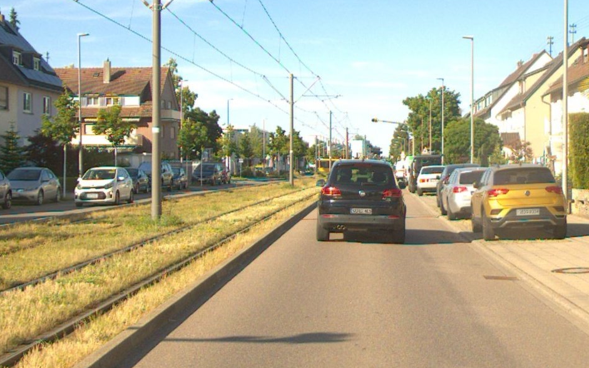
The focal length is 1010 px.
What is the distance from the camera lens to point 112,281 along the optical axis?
42.5 ft

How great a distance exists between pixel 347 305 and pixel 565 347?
3.22 metres

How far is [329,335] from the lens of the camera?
9203mm

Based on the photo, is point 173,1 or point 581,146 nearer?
point 173,1

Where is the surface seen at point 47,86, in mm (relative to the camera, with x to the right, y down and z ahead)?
(-17042, -6502, 71591)

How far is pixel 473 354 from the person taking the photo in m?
8.41

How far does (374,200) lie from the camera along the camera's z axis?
65.1ft

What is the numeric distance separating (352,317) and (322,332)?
1050 mm

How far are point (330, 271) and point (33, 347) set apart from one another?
6.88 m

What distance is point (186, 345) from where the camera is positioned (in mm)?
8752

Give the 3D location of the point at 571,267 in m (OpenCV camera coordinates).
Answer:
(4.24, 1.22, 15.21)

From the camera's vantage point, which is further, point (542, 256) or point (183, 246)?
point (183, 246)

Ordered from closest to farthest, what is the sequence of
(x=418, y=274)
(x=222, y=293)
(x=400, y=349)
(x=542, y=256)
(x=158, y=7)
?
(x=400, y=349), (x=222, y=293), (x=418, y=274), (x=542, y=256), (x=158, y=7)

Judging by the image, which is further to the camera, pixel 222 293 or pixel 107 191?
pixel 107 191

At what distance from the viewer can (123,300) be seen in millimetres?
11002

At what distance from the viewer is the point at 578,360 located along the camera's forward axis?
815cm

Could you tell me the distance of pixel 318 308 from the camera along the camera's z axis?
1092 cm

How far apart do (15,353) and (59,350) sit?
746mm

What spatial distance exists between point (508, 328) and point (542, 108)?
70.6 m

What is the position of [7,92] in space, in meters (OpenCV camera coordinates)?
(-17.99, -5.50, 65.28)

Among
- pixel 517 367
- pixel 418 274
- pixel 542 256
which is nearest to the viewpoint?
pixel 517 367

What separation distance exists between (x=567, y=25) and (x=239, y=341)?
74.2ft

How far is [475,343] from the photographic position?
8.96 meters
